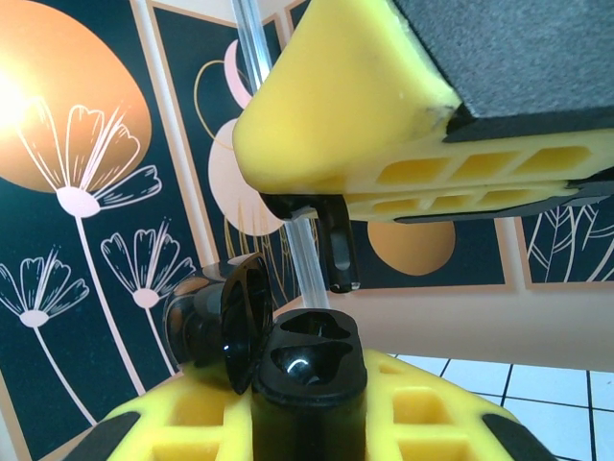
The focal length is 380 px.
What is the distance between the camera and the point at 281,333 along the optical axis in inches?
3.13

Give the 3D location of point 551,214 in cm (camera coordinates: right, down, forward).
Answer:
(39.6, -2.9, 60.5)

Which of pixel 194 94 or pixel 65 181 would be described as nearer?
pixel 65 181

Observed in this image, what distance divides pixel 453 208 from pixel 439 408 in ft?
0.147

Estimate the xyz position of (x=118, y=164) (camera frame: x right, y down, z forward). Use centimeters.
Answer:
(-28.5, -10.4, 57.7)

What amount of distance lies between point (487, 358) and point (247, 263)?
750mm

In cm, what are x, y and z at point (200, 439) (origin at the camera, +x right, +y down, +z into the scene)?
(-1.6, 3.1, 5.7)

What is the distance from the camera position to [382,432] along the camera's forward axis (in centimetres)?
5.9

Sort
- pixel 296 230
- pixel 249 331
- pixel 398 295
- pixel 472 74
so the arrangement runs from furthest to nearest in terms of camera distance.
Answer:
pixel 296 230
pixel 398 295
pixel 249 331
pixel 472 74

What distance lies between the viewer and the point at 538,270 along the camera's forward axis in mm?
631

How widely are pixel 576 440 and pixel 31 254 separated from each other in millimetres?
695

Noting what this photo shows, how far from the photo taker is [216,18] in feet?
2.544

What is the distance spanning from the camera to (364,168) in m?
0.061

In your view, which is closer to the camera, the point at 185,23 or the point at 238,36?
the point at 185,23

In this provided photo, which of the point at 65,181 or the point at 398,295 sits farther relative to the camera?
the point at 398,295

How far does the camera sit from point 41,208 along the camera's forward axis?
0.488m

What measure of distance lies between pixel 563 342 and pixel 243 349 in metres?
0.734

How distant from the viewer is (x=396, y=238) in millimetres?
767

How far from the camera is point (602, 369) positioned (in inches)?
23.73

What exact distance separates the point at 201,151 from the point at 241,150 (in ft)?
2.225

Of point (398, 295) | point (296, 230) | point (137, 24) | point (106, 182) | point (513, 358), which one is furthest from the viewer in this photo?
point (296, 230)

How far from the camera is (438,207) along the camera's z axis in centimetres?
8.9

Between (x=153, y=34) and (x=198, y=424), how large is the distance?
2.421ft
